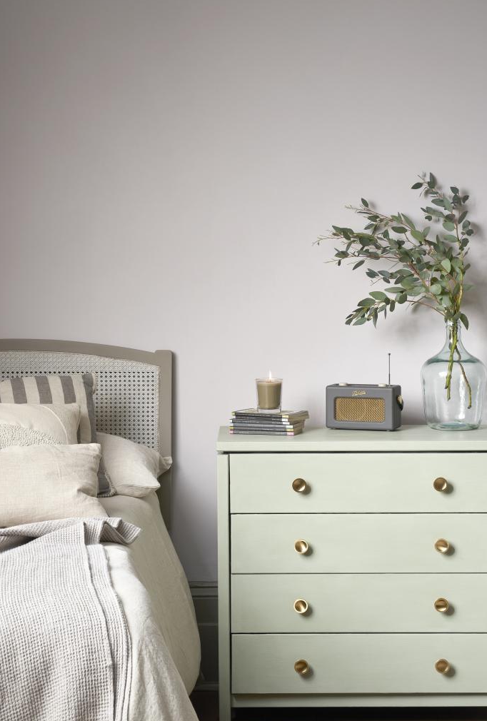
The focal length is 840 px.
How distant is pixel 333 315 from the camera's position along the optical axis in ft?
8.92

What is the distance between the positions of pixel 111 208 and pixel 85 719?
5.86ft

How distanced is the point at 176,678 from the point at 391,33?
211 centimetres

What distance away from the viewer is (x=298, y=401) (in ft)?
8.95

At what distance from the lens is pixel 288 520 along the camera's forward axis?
2.29 m

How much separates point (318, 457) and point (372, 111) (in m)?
1.15

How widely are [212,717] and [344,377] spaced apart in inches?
44.0

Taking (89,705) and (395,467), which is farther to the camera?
(395,467)

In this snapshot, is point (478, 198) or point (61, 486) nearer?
point (61, 486)

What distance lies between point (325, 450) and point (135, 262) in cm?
92

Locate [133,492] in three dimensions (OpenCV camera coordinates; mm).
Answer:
(-308, 368, 2344)

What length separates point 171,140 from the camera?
2731 mm

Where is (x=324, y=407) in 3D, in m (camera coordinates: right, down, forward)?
(0.26, 0.15, 2.70)

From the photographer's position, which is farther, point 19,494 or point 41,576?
point 19,494

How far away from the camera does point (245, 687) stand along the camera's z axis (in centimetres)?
229

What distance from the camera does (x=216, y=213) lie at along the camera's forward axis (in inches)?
107

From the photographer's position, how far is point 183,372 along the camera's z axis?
2737 millimetres

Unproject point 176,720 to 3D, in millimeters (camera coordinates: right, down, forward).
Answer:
(-110, 591, 1353)

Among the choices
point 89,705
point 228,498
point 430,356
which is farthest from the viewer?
point 430,356

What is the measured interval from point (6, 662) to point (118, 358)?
148 centimetres

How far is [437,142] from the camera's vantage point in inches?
106

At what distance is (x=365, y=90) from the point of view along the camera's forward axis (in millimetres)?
2705

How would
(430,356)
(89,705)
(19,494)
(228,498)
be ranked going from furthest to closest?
(430,356) → (228,498) → (19,494) → (89,705)
